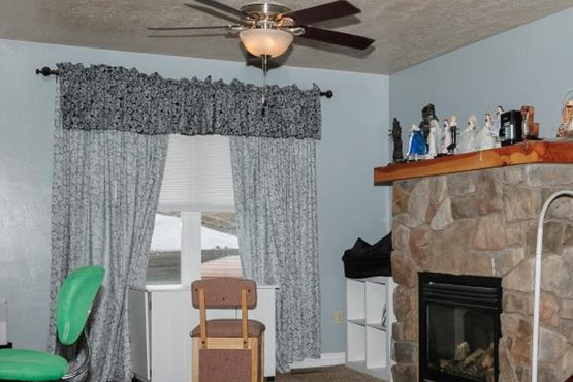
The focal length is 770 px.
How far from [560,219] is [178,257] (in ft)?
9.77

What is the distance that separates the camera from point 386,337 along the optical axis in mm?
5717

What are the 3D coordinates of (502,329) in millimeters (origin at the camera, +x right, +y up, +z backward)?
(1274, -819, -4407)

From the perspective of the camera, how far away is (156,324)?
5302 millimetres

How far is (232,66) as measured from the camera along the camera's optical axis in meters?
6.14

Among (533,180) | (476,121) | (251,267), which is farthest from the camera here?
(251,267)

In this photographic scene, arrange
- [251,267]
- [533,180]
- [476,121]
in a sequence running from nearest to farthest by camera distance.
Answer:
[533,180]
[476,121]
[251,267]

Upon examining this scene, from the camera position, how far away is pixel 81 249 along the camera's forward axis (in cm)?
553

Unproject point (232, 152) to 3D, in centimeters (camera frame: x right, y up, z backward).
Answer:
(-41, 29, -602)

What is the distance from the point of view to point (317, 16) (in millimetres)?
3585

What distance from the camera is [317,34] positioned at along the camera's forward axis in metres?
3.98

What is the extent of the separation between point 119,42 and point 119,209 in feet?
3.85

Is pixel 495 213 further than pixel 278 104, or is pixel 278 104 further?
pixel 278 104

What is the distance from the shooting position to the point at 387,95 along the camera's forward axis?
6.61 meters

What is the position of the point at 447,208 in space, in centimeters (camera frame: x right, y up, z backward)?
(105, -11, -493)

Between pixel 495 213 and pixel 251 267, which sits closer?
pixel 495 213

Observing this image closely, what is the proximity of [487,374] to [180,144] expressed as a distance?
114 inches

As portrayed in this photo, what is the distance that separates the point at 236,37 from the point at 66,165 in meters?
1.52

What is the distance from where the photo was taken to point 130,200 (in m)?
5.69

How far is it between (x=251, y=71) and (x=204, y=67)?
14.4 inches

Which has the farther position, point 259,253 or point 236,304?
point 259,253

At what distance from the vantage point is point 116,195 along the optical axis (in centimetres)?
566

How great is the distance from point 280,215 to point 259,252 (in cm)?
34
